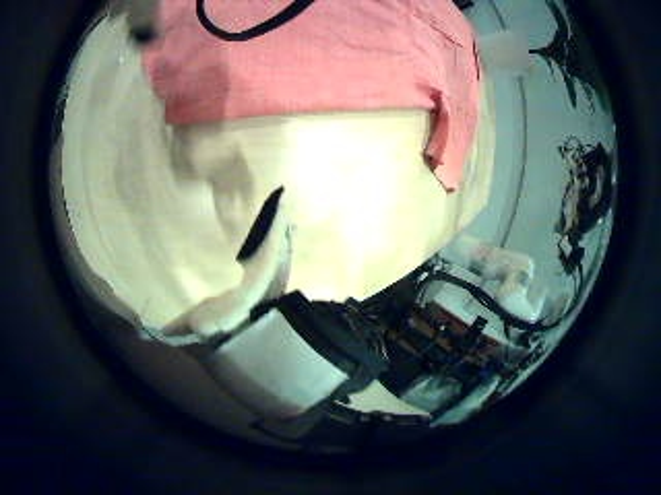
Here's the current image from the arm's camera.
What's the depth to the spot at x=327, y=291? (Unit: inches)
6.8
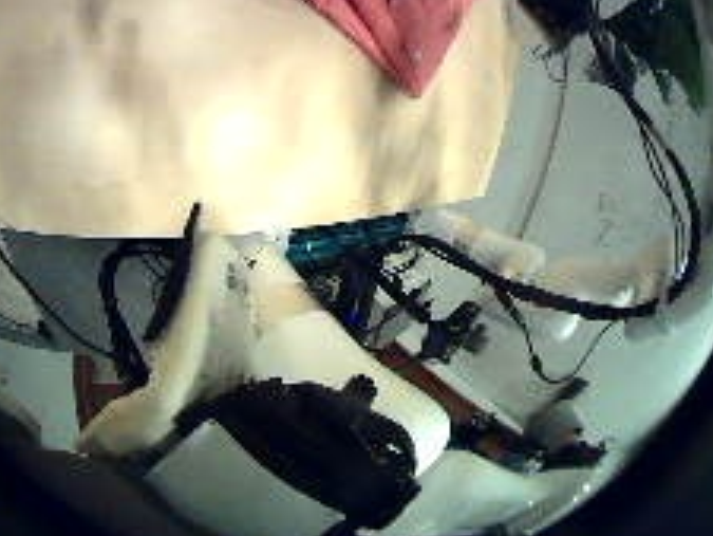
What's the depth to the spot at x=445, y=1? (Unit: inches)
6.7
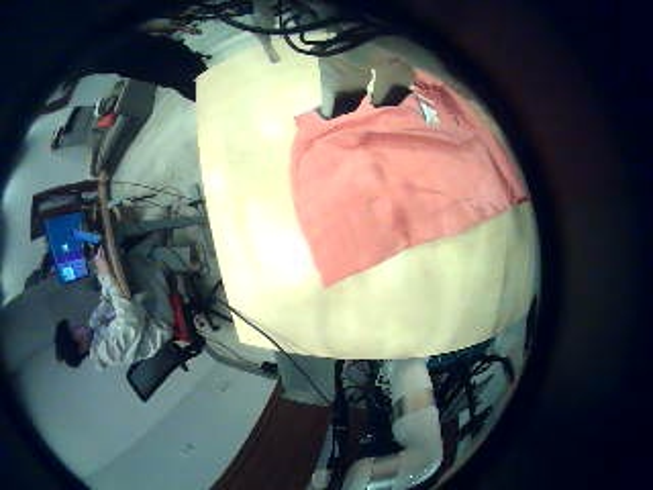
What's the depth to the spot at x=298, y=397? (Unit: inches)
49.3
